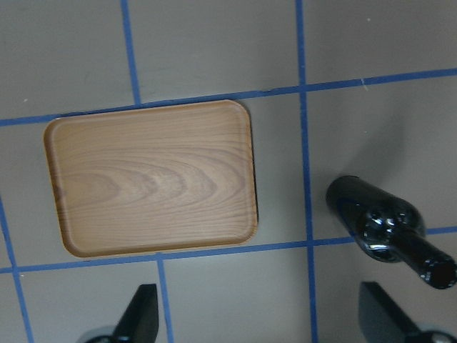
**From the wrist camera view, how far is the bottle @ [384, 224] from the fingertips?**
23.8 centimeters.

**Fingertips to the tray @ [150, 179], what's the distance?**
38.1 centimeters.

